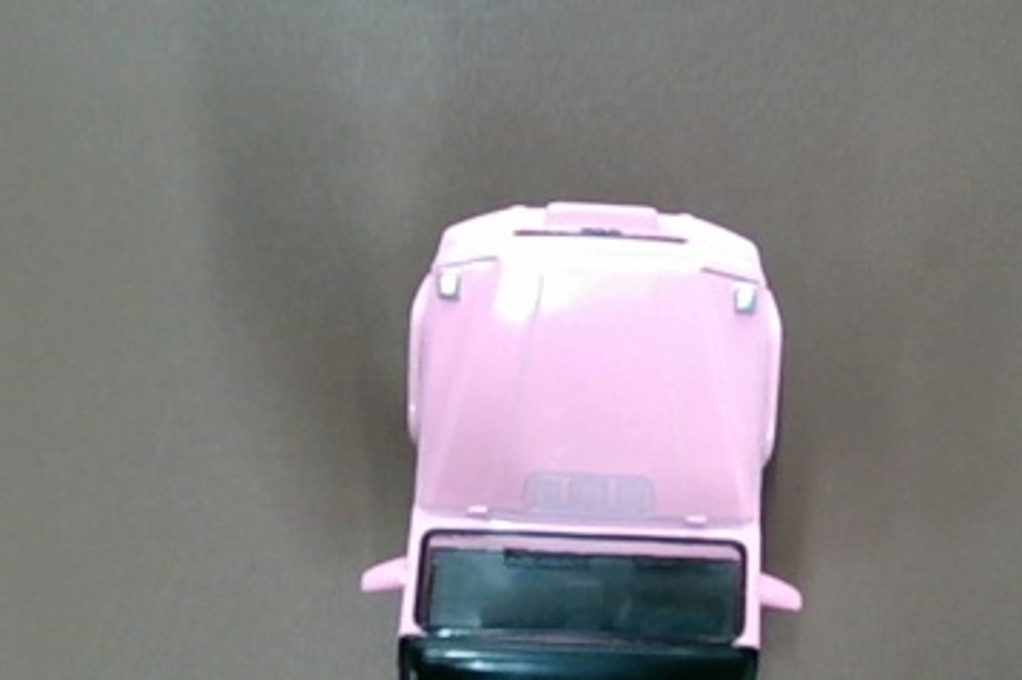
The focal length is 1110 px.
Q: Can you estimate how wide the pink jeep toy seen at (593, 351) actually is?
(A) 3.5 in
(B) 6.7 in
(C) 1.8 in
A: (C) 1.8 in
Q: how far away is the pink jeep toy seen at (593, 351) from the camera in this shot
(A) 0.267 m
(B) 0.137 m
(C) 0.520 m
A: (B) 0.137 m
